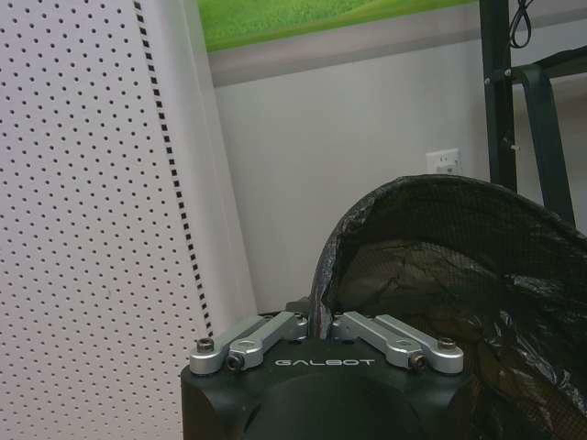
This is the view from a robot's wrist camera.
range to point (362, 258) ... 26.9 cm
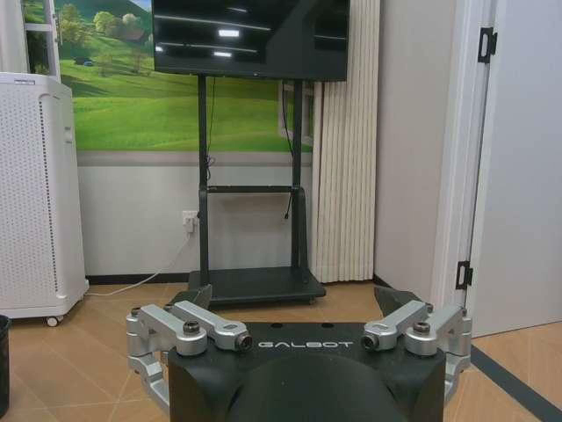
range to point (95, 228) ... 192.8 cm
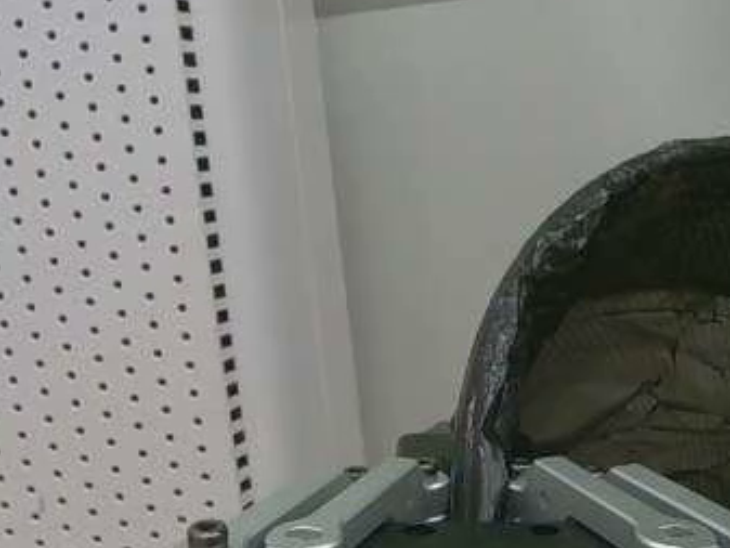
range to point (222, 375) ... 47.1 cm
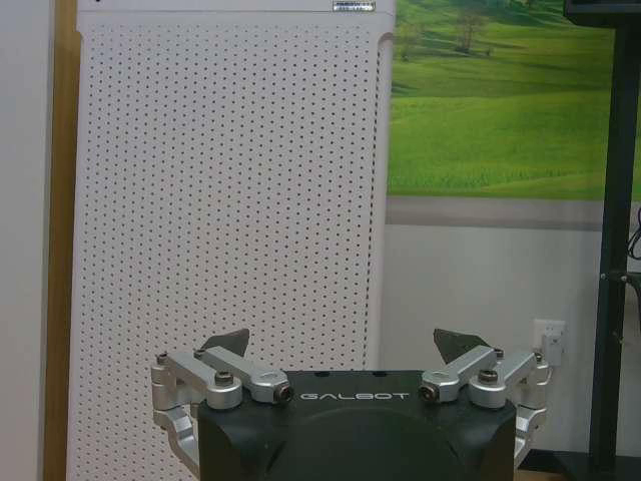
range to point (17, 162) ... 72.1 cm
